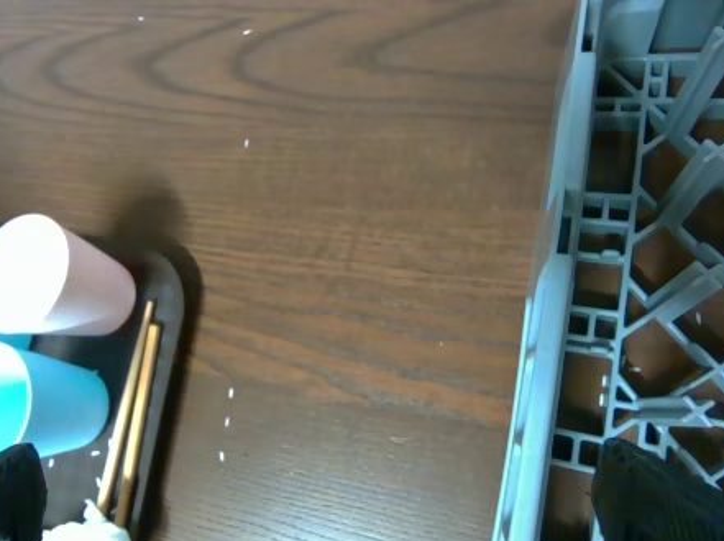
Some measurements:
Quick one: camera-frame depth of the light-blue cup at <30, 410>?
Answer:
0.307 m
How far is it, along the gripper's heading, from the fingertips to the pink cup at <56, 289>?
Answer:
0.220 m
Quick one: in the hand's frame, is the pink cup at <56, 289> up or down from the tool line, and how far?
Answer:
down by 0.061 m
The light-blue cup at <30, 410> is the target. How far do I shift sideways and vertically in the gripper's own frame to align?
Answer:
left by 0.171 m / down by 0.119 m
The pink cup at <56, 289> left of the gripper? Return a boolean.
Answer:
true
